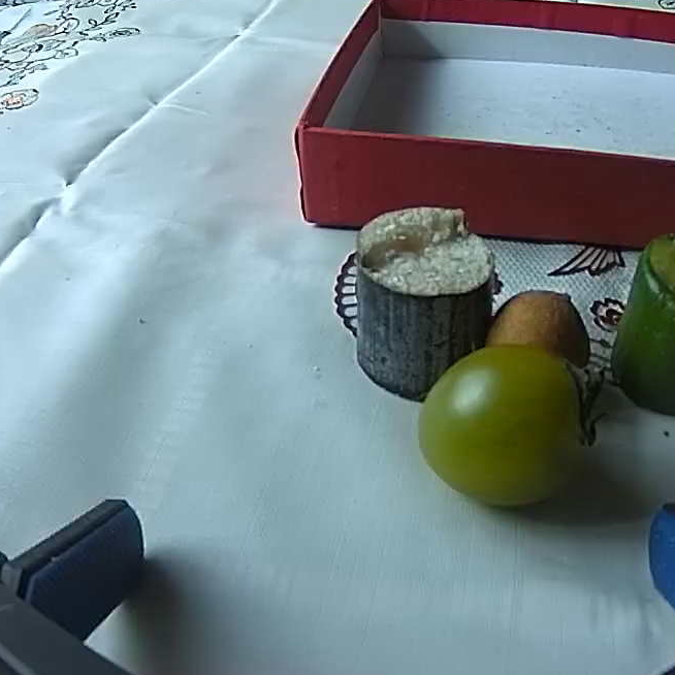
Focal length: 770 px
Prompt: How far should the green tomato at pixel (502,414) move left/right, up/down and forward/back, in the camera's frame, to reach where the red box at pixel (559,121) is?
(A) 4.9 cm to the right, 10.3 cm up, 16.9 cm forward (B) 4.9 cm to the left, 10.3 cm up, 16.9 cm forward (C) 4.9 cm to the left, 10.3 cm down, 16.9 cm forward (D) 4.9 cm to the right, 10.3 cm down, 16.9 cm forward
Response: (A)

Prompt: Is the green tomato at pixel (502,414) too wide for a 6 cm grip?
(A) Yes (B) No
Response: (B)

